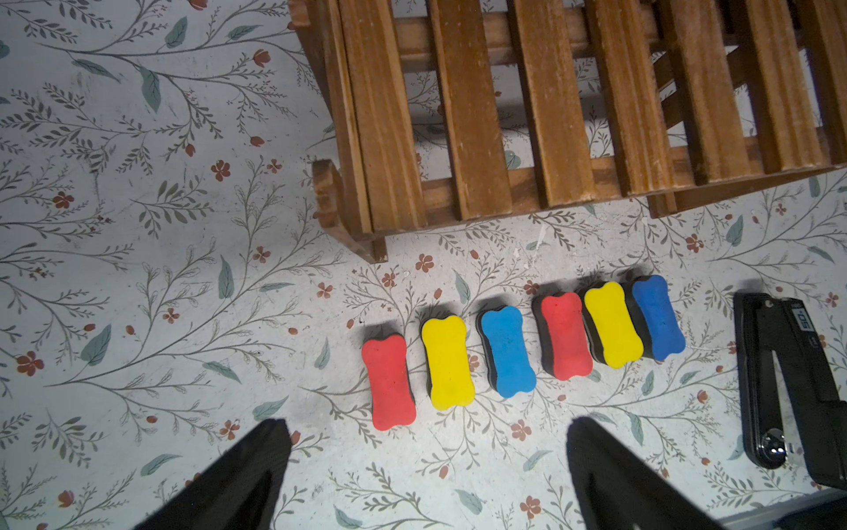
### What's the grasp width for the blue eraser near (510,370)?
A. 0.020 metres
B. 0.106 metres
C. 0.061 metres
D. 0.035 metres
D.

### How wide do my fingers need to spread to hold the red eraser near (384,354)?
A. 0.031 metres
B. 0.016 metres
A.

### I'd like to know the width of the yellow eraser near (451,389).
A. 0.013 metres
B. 0.052 metres
C. 0.021 metres
D. 0.033 metres
D.

### Tell me how far into the scene the yellow eraser near (451,389) sits, measured from the camera.
A. 0.120 metres
B. 0.247 metres
B.

